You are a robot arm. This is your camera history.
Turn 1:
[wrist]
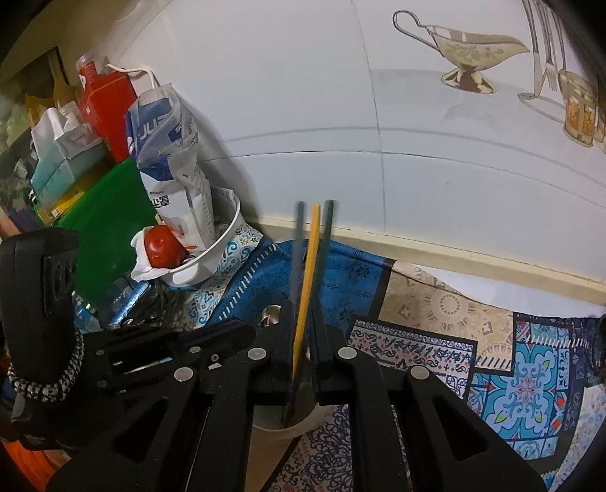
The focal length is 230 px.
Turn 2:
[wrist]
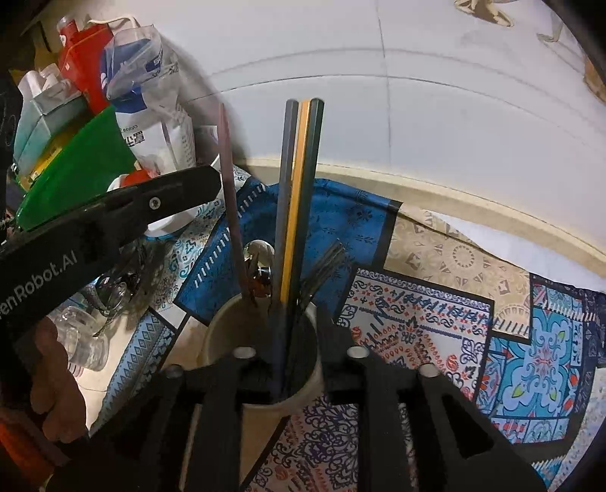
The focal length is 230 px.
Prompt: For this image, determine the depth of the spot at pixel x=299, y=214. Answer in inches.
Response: Its depth is about 5.0 in.

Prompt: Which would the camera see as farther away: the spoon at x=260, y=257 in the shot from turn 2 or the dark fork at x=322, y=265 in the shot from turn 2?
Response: That would be the spoon.

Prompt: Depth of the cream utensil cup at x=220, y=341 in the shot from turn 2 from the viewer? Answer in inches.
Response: Approximately 6.2 in.

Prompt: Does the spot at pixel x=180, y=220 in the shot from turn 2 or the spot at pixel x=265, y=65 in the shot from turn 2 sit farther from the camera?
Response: The spot at pixel x=180, y=220 in the shot from turn 2 is more distant.

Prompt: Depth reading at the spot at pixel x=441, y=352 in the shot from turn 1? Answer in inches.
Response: 8.9 in from the camera.

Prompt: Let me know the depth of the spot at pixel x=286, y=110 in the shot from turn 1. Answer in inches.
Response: Looks like 9.7 in.

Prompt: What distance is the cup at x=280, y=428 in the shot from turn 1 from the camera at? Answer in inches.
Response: Depth: 5.9 in.

